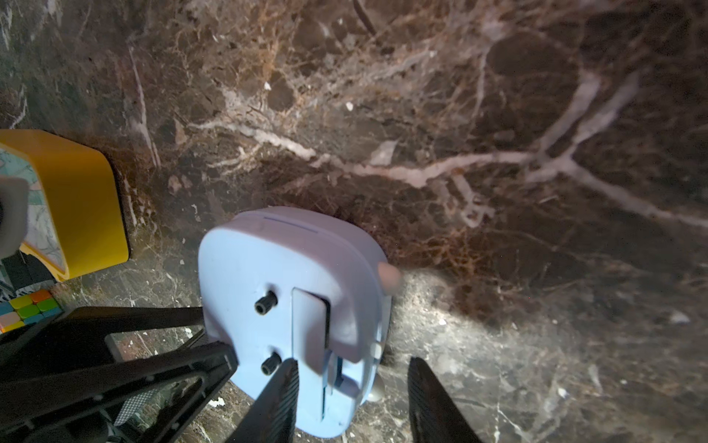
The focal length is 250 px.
- The yellow box at (67, 172) relative to the end effector axis, up/down, as seen from the wrist camera? I need it in mm. Number only. Count up as positive.
= +40
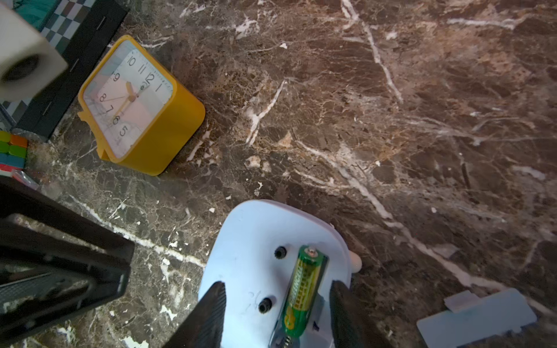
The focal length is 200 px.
- The yellow clock relative to the end effector axis, up/down, as seen from the wrist camera? I need it in mm. Number only. Use signs: + is up.
= +53
